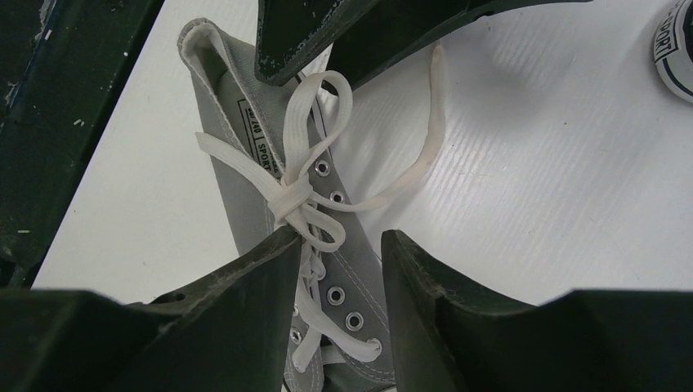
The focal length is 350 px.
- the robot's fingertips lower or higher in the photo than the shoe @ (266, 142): lower
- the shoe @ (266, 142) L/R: left
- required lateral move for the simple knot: left
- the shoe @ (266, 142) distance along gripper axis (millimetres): 43
